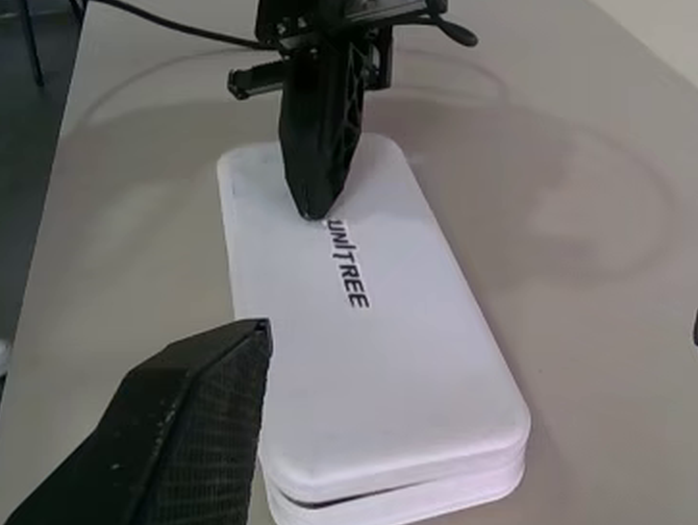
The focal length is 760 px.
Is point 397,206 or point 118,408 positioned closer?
point 118,408

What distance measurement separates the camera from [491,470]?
23.7 cm

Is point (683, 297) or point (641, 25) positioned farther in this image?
point (641, 25)

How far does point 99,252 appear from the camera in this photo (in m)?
0.361

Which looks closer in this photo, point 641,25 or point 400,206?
point 400,206

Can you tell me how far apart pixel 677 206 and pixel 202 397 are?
340mm

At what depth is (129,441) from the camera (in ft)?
0.230

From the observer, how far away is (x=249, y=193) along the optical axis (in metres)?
0.347

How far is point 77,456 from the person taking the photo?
6.9cm

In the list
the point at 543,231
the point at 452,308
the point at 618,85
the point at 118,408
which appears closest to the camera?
the point at 118,408

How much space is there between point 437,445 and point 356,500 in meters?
0.030

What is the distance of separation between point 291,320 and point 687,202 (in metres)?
0.214

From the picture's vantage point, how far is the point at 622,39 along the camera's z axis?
1.703 ft

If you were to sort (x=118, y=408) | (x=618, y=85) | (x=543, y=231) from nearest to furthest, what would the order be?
(x=118, y=408), (x=543, y=231), (x=618, y=85)

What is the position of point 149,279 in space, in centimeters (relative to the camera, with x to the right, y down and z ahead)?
(-8.7, 0.7, 34.5)

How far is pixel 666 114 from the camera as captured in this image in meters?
0.437

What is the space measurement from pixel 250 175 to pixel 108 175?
0.095m

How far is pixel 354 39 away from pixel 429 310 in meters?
0.121

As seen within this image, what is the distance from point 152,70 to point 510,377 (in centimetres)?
34.2

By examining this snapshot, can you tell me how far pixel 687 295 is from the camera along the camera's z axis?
31.4cm

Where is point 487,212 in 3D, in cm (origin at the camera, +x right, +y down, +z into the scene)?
(6.8, -2.5, 36.7)

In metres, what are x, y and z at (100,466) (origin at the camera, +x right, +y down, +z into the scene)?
(-0.021, 0.018, 0.067)

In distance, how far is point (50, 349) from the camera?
31.7cm
